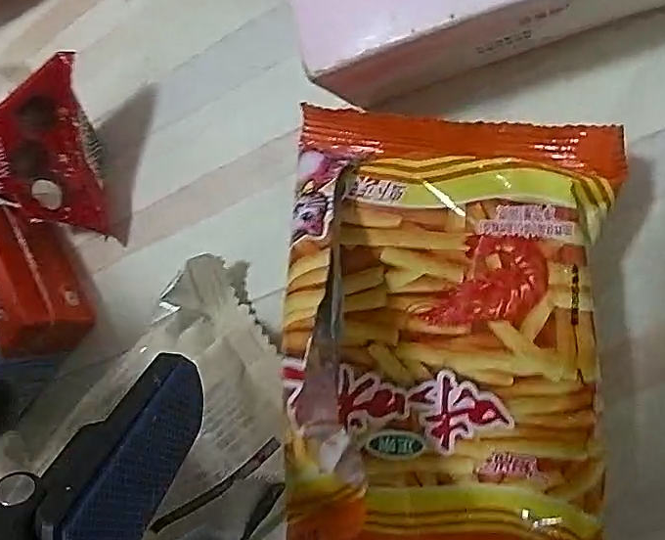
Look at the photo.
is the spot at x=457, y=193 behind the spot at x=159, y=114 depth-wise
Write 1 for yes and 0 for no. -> 0
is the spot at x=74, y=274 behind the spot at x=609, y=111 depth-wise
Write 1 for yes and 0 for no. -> 1
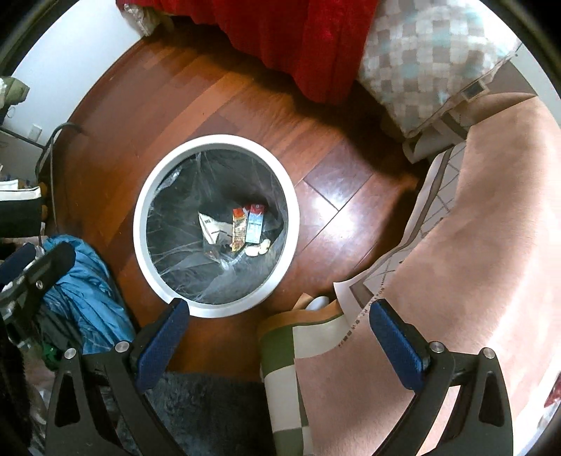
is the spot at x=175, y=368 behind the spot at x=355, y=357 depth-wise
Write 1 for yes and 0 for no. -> 1
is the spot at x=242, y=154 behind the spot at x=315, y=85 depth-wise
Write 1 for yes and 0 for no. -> 0
